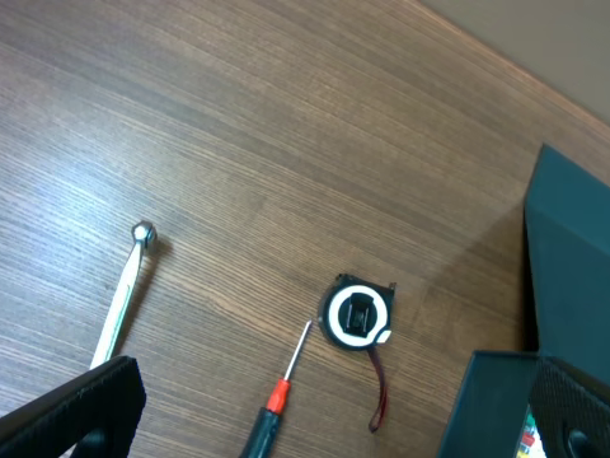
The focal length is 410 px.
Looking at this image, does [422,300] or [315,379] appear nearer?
[315,379]

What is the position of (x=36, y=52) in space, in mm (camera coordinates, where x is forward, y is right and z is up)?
(344, -212, 140)

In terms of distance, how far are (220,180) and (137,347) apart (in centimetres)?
14.2

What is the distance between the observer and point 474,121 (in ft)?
1.367

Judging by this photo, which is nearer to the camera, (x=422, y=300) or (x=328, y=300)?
(x=328, y=300)

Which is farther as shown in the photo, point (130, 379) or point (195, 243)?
point (195, 243)

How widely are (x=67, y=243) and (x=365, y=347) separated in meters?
0.231

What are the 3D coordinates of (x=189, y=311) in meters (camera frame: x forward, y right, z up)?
(0.320, -0.086, -0.062)

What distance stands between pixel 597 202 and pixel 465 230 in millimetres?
177

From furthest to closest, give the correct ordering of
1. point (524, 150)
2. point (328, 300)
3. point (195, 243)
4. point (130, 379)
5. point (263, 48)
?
point (524, 150) > point (263, 48) > point (195, 243) > point (328, 300) > point (130, 379)

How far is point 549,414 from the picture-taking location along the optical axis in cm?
8.4

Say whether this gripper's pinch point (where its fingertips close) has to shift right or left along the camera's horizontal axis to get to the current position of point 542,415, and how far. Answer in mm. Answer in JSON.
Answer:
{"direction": "right", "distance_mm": 45}

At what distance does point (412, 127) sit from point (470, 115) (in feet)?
0.239

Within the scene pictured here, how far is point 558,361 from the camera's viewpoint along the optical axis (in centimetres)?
8.3

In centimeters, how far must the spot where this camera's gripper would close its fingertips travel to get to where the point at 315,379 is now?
24.6

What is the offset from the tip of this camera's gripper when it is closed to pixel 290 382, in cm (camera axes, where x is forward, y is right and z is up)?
(22.7, -1.8, -8.5)

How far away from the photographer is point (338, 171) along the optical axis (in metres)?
0.372

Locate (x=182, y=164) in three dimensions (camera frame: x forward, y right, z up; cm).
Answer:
(34.6, -9.9, 5.2)

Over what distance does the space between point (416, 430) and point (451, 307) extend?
0.109 m

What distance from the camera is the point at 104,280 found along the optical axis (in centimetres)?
31.4

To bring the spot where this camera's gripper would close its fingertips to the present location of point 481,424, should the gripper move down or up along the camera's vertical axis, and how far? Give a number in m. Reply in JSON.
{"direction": "down", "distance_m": 0.115}

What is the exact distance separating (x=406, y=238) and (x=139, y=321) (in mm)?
228

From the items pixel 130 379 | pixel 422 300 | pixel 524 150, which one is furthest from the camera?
pixel 524 150

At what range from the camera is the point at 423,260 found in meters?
0.368

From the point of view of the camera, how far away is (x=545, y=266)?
36.5 centimetres

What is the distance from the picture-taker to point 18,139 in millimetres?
326

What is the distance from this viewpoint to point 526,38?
1.375 ft
